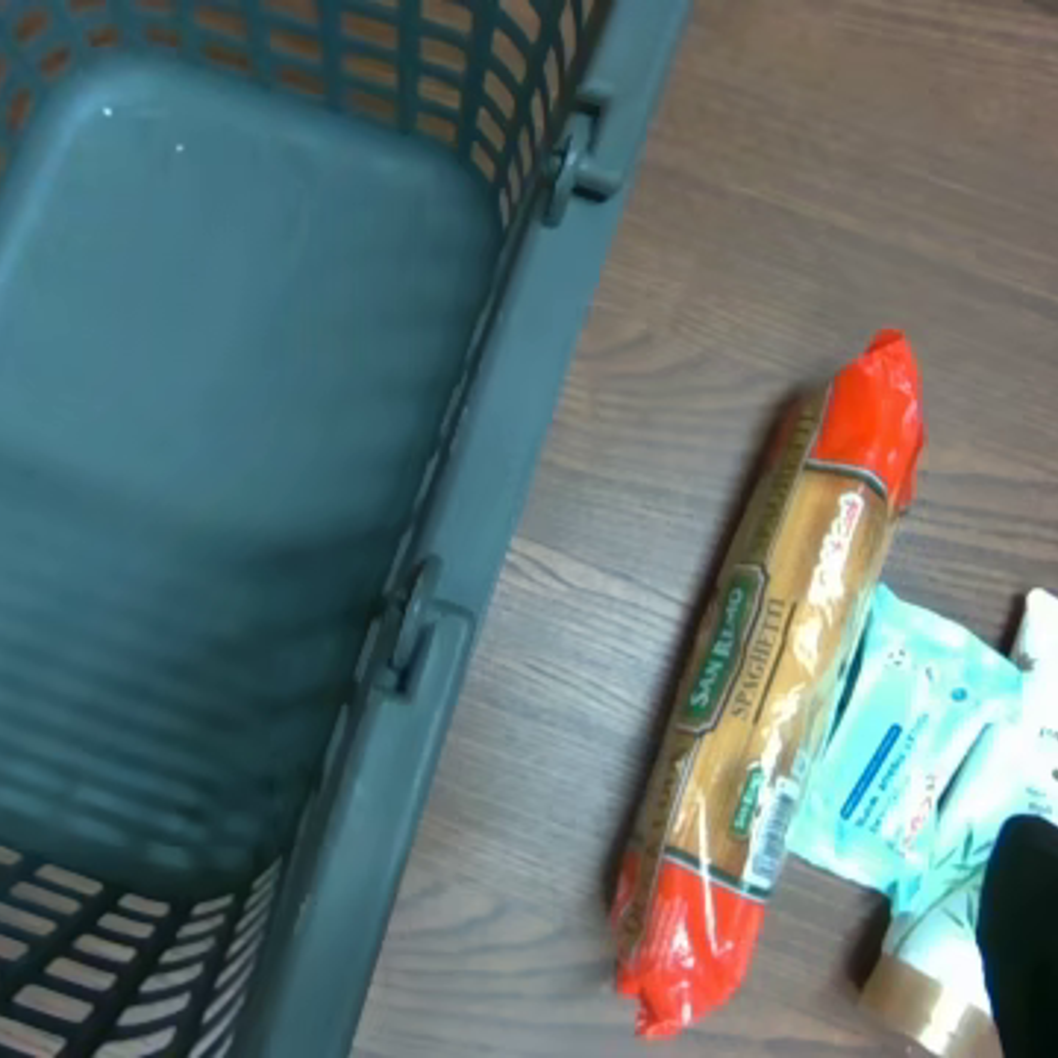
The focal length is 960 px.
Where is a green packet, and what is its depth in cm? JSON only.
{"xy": [933, 686], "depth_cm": 42.4}
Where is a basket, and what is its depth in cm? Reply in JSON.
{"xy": [57, 298], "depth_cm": 44.3}
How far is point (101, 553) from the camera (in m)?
0.426
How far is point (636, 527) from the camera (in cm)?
46.3
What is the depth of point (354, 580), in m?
0.430
